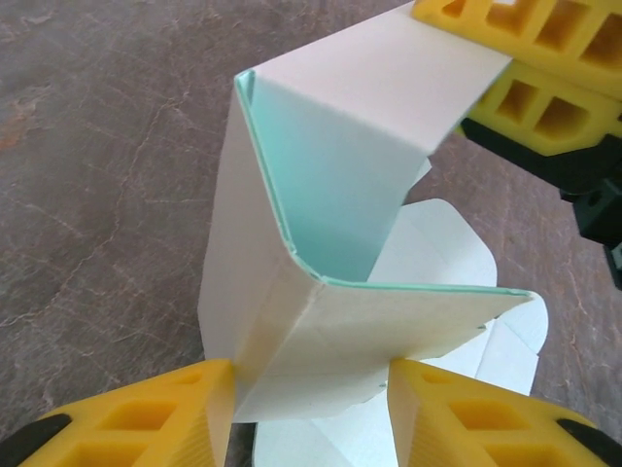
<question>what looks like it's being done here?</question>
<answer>it looks like yellow grippers are handling or folding a piece of card, maybe to make a box.</answer>
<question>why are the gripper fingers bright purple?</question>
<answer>they aren't purple, the gripper fingers are yellow.</answer>
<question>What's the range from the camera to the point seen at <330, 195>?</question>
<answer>about 73 mm</answer>
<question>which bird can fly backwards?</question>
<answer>a hummingbird</answer>
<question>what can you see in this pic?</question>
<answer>there's folded white and mint card, yellow gripper fingers with some black parts, and a dark grey-brown surface with faint cracks.</answer>
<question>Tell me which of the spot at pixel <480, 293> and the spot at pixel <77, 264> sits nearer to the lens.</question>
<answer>the spot at pixel <480, 293></answer>
